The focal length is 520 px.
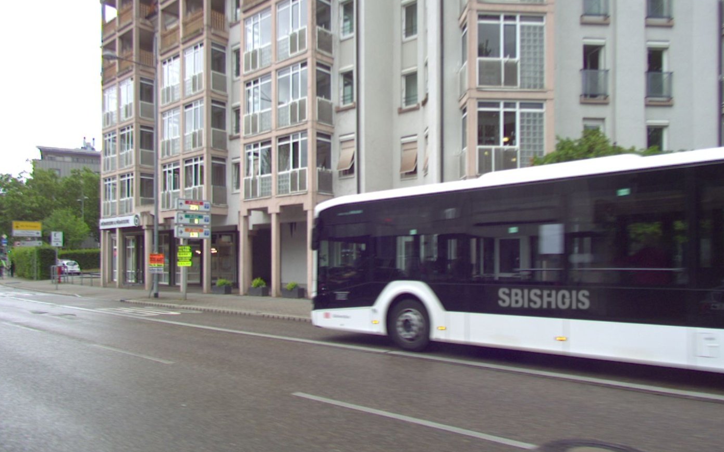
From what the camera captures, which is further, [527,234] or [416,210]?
[527,234]

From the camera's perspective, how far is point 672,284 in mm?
7847

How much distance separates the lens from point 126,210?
31118 mm

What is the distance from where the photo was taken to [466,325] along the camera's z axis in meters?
8.36

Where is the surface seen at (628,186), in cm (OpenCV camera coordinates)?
(357, -51, 697)

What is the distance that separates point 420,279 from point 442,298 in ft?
1.95

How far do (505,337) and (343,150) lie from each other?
1450 cm

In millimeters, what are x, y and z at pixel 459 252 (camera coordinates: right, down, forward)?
(2122, 564, 11331)

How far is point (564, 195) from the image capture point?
295 inches

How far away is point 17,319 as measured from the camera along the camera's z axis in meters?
16.3

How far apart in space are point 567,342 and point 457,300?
188cm

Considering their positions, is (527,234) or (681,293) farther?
(527,234)

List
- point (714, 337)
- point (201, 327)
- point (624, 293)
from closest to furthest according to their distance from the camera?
point (714, 337) < point (624, 293) < point (201, 327)

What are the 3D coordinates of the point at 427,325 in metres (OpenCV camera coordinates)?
(1.13, 1.67, 8.96)

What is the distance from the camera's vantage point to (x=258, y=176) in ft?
81.1

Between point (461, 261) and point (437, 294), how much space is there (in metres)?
2.71

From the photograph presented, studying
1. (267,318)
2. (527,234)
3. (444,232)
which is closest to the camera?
(527,234)

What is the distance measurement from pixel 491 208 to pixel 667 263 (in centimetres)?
274

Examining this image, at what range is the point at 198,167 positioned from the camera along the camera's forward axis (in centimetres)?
2612

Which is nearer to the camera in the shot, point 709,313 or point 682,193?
point 709,313

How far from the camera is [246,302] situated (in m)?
21.5

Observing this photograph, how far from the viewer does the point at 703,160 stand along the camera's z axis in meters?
6.32

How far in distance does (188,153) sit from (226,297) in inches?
308
